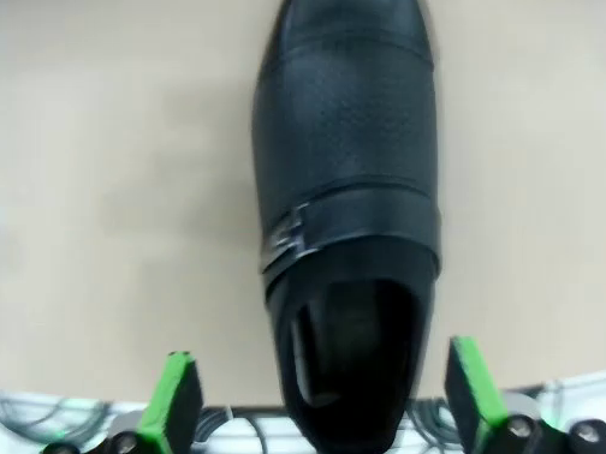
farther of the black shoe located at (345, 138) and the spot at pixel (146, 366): spot at pixel (146, 366)
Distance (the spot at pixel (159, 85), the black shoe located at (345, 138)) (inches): 4.6
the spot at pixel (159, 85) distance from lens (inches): 9.0
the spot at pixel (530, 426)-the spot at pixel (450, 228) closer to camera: spot at pixel (530, 426)
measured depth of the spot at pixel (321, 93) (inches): 7.6
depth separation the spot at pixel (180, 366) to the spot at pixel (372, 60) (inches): 2.7
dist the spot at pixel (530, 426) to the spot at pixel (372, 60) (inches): 6.5
